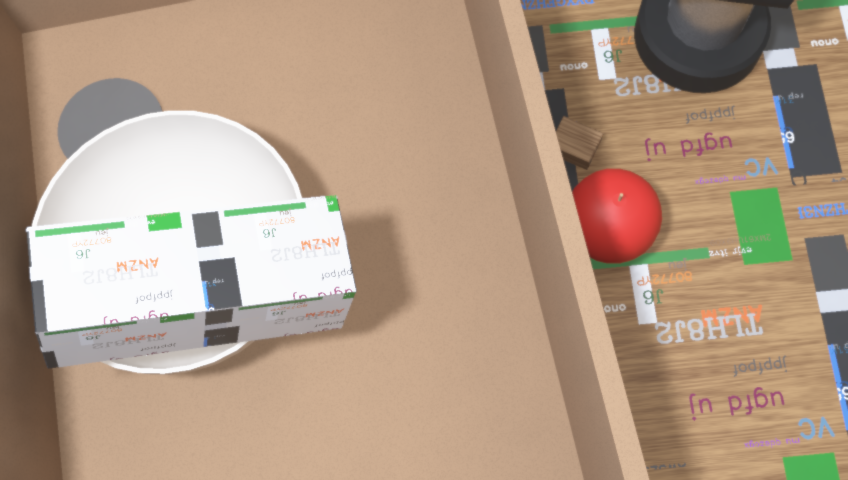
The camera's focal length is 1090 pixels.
Camera distance of the block at (577,142), in centimeters? Format: JSON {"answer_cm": 86}
In this image, is the box at (188,279) over 150 cm away from the camera? Format: JSON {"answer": false}
How far is point (426,417) from where the picture was taken, in centimeters? Format: JSON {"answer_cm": 81}
How far away from the viewer does point (722,309) sit, in centimeters? Format: JSON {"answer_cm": 83}
How far away does point (125,436) sit from the point where this was shot, in centimeters? Format: JSON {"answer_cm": 81}
If you stretched a string from point (14,118) straight to the block at (577,142), how long would it be, in centimeters? Format: JSON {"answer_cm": 44}
